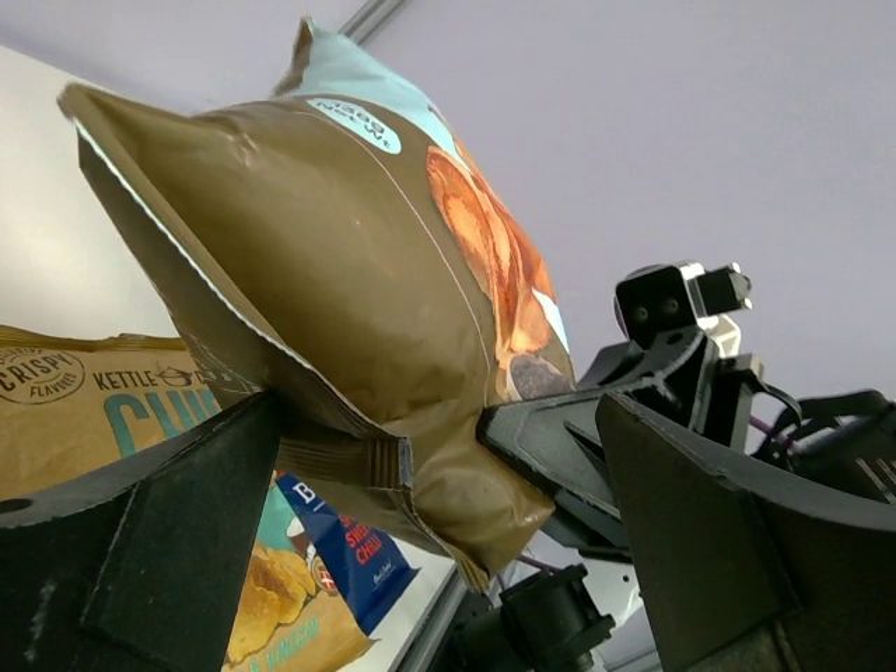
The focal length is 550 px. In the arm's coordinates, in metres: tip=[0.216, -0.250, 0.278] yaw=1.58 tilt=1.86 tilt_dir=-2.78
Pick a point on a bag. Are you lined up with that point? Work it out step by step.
Bag: pixel (333, 258)
Going straight down, the gripper lands at: (428, 422)
Offset right in the image ≈ -0.050 m
Offset up in the image ≈ -0.010 m (measured parallel to the ground, though from here the point appears above the landing spot)
Image right, in the arm's axes = (cos(yaw), sin(yaw)) = (cos(1.58), sin(1.58)) = (-0.009, 1.000)
Image up, in the arm's axes = (-sin(yaw), cos(yaw)) = (-1.000, -0.009)
Move = offset right · image right + offset up · image up = -0.050 · (-0.009, 1.000) + (-0.010) · (-1.000, -0.009) = (0.010, -0.050) m
Target = tip + move = (0.216, -0.250) + (0.010, -0.050) = (0.226, -0.300) m
Distance to move = √(0.010² + (-0.050)²) = 0.051 m
Lined up (within 0.02 m)? 0.051 ≥ 0.02, so no
